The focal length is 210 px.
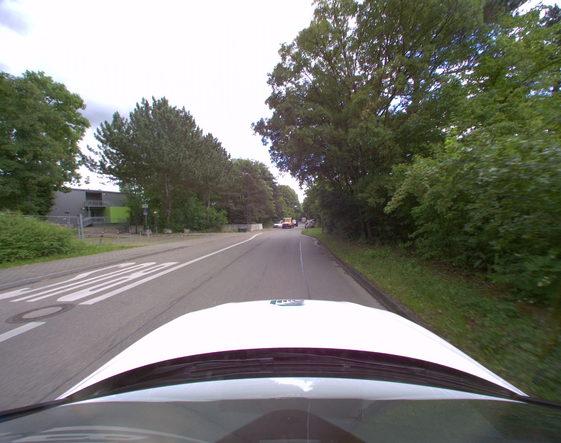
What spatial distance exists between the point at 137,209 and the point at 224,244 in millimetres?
29280

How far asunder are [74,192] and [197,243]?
43496mm

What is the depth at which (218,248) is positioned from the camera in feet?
40.3

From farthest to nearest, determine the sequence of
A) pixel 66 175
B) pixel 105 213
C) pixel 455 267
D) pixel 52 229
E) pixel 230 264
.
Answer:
1. pixel 105 213
2. pixel 66 175
3. pixel 52 229
4. pixel 230 264
5. pixel 455 267

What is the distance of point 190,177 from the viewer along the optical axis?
19.1 meters

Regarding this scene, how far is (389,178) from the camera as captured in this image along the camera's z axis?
627 centimetres

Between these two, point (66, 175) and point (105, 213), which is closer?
point (66, 175)

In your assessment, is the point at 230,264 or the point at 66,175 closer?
the point at 230,264

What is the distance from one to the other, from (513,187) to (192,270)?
7.39 metres

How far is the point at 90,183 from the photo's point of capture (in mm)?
33164

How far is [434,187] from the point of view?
4.08m

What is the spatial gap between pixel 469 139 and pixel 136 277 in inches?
302

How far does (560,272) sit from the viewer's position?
2.48m

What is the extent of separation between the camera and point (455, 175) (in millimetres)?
2984

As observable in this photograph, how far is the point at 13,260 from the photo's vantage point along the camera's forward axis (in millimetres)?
7772

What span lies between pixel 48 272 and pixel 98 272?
1.27 meters

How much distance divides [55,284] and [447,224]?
956 cm

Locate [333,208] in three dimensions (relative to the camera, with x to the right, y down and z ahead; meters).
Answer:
(2.83, -0.65, 12.18)

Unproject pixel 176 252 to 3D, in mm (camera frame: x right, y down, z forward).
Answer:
(-5587, 1668, 10831)

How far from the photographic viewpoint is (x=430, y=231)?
5480 mm

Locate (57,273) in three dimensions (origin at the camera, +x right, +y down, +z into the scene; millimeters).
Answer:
(-6672, 1540, 6174)

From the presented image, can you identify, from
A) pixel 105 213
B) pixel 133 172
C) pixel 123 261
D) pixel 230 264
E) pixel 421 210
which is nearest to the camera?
pixel 421 210
